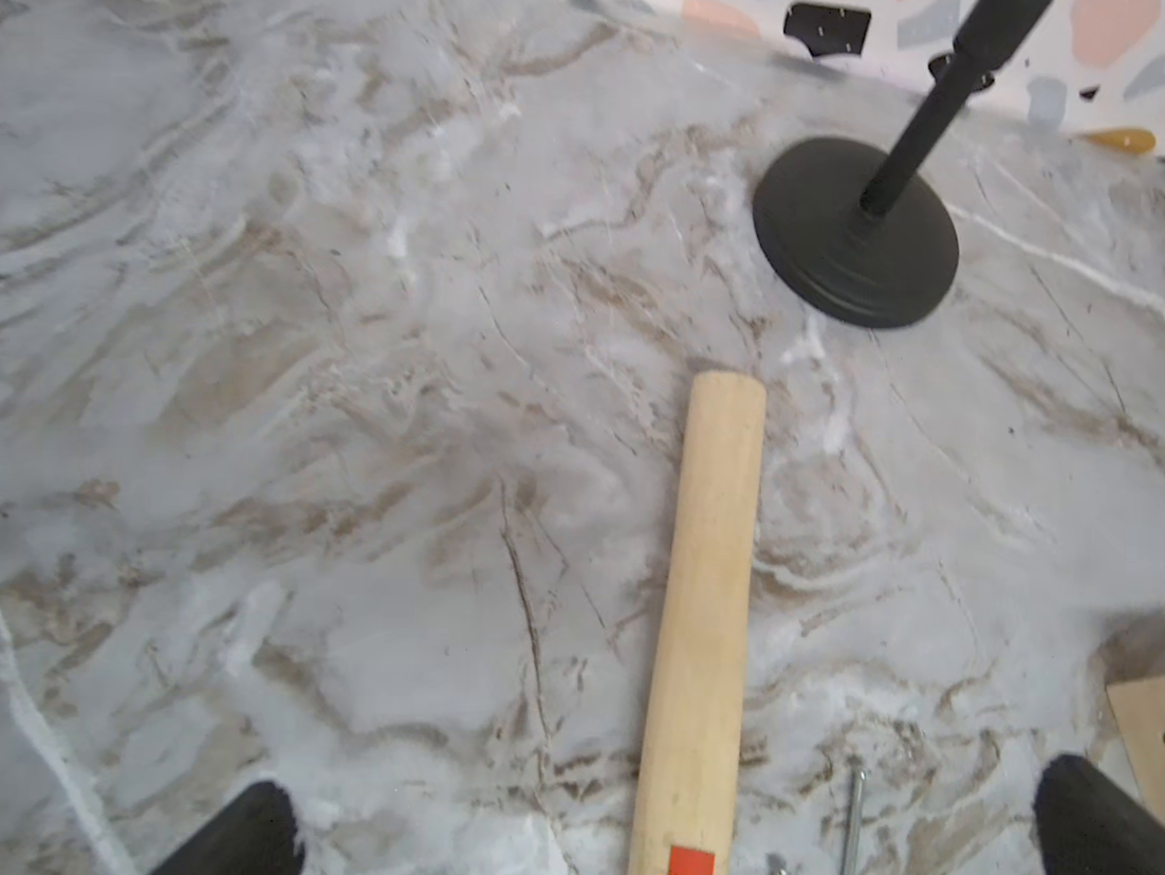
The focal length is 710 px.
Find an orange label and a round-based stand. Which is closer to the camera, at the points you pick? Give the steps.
Orange label: at (690, 866), depth ≈ 21.9 cm
Round-based stand: at (867, 266), depth ≈ 35.1 cm
Comparison: 21.9 < 35.1
Answer: orange label
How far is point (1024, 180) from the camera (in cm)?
43.9
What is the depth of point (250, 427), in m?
0.266
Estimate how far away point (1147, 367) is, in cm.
38.8
